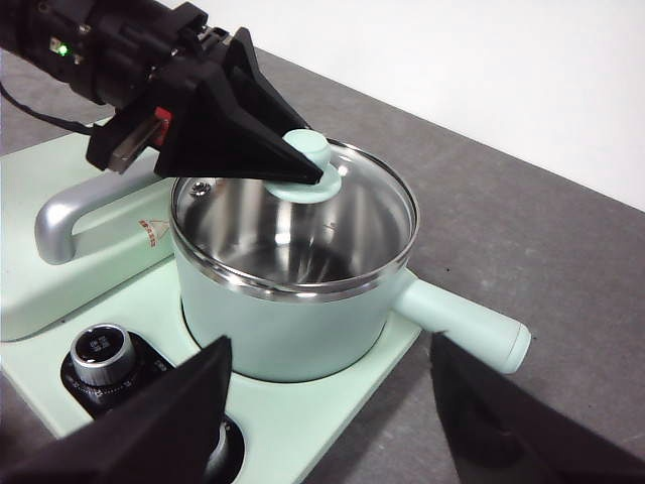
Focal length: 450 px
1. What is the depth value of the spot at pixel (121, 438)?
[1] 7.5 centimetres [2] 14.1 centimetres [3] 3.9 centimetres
1
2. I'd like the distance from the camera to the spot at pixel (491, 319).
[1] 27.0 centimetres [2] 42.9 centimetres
1
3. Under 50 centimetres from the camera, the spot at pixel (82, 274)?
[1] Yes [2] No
1
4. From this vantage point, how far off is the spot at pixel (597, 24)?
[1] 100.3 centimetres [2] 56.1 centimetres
2
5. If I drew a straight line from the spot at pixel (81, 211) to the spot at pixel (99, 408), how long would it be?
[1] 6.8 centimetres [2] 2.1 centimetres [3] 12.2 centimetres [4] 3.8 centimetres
3
